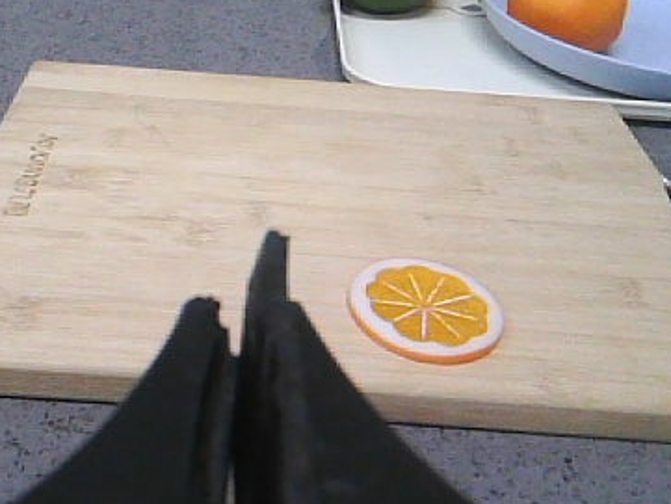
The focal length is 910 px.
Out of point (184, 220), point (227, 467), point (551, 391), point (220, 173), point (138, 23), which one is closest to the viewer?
point (227, 467)

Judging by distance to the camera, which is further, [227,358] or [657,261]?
[657,261]

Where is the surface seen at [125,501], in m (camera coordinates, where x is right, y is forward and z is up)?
(-0.016, 0.073, -0.019)

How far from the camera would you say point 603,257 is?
1.319ft

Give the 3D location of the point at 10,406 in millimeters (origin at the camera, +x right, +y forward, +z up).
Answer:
(-112, 313, -53)

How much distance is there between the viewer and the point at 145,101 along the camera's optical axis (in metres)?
0.466

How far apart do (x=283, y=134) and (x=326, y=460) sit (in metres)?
0.380

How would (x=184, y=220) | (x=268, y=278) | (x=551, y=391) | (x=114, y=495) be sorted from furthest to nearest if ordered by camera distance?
(x=184, y=220)
(x=551, y=391)
(x=268, y=278)
(x=114, y=495)

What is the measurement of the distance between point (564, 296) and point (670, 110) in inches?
8.49

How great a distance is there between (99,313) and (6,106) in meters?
0.198

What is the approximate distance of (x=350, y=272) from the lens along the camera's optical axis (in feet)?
1.218

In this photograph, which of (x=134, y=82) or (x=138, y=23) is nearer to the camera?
(x=134, y=82)

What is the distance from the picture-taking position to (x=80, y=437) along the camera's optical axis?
306mm

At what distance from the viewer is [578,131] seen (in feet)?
1.627

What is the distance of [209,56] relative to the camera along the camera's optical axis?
0.558 m

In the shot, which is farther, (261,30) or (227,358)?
(261,30)

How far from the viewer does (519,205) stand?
1.404 feet

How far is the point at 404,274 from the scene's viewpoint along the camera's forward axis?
14.51 inches

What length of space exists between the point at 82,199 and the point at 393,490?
0.331 meters

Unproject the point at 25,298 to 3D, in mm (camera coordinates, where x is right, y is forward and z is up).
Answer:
(-115, 334, -18)

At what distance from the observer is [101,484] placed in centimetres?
7.5

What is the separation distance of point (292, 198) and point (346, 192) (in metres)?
0.026
